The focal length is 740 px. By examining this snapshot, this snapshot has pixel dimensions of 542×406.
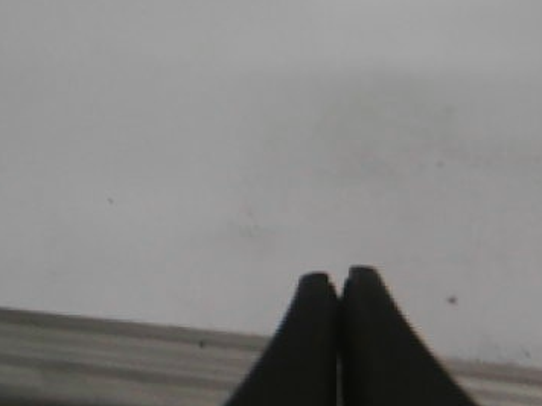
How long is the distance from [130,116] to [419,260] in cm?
8.4

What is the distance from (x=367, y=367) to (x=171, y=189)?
0.116 meters

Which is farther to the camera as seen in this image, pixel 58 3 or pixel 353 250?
pixel 58 3

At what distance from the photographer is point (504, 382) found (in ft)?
0.547

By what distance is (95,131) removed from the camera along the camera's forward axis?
0.661ft

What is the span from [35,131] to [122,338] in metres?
0.061

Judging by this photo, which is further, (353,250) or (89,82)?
(89,82)

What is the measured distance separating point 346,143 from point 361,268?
0.067 metres

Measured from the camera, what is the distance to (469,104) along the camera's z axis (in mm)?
181

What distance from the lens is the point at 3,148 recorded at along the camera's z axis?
0.206 metres

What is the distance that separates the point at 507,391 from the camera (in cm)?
16.7

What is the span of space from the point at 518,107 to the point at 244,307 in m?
0.083

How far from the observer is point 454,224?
0.177 m

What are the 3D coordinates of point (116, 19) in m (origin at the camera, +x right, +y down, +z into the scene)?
(-0.042, -0.050, 0.203)

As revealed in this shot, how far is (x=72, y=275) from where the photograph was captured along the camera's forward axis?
19.4 cm

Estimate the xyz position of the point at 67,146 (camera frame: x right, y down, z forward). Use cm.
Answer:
(-5.3, -1.5, 20.3)

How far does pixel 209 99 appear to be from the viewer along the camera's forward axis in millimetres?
195

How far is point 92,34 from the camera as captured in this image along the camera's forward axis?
204mm

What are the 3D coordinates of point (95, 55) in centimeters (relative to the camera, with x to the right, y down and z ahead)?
(-4.7, -4.0, 20.4)

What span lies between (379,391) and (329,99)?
0.116 m
